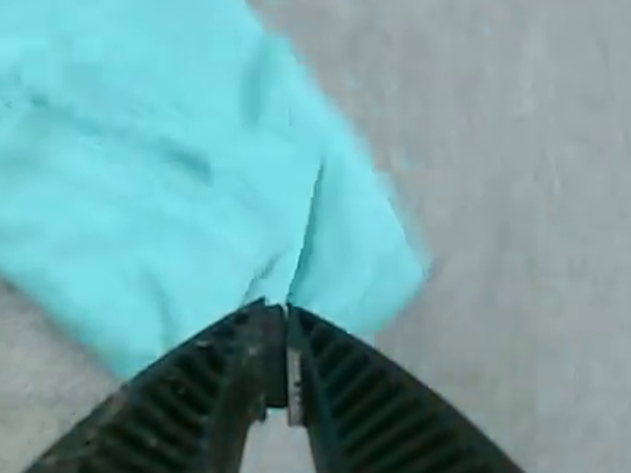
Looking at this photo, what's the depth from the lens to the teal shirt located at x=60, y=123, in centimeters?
26.7 centimeters.

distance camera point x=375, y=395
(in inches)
4.3 inches.

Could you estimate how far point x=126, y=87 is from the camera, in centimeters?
27.4 centimeters.

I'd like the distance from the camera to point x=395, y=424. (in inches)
4.0 inches.

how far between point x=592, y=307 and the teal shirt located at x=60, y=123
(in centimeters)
25.2 centimeters.

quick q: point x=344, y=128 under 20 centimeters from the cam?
No.

